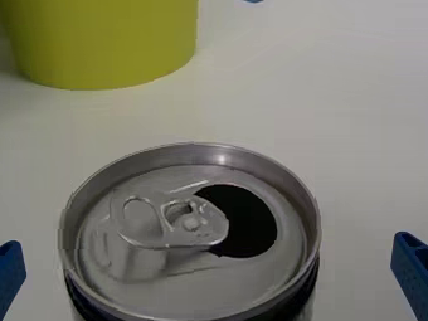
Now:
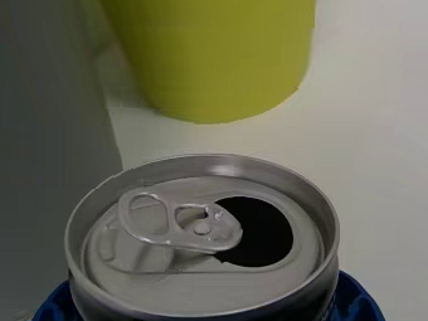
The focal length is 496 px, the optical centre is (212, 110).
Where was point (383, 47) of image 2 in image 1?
[270, 52]
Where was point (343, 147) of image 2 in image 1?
[205, 114]
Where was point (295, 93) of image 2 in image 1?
[172, 76]
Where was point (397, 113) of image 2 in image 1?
[268, 94]
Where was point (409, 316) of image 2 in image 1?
hidden
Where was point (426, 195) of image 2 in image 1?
[278, 152]
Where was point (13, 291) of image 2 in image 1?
out of view
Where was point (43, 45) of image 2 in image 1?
out of view
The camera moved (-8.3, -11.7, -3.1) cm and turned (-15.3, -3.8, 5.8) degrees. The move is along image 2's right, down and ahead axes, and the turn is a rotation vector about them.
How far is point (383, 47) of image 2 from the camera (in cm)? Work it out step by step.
Match in image 1: (270, 52)
Lens distortion: small
With the camera's turn undone = (270, 52) rotated by (15.3, 3.8, -5.8) degrees = (295, -99)
Parallax in y = -99 - 47 = -146 px
Pixels from centre = -99 - 110 = -209 px
Depth = (focal length × move down - pixels from centre × move ahead) / parallax = (496 × (-11.7) - (-209) × (-3.1)) / (-146) = (-5803.2 - 647.9) / (-146) = -6451.1 / (-146) = 44.2 cm
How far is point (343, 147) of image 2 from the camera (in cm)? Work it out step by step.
Match in image 1: (205, 114)
Lens distortion: small
With the camera's turn undone = (205, 114) rotated by (15.3, 3.8, -5.8) degrees = (232, -22)
Parallax in y = -22 - 147 = -169 px
Pixels from centre = -22 - 110 = -132 px
Depth = (focal length × move down - pixels from centre × move ahead) / parallax = (496 × (-11.7) - (-132) × (-3.1)) / (-169) = (-5803.2 - 409.2) / (-169) = -6212.4 / (-169) = 36.8 cm
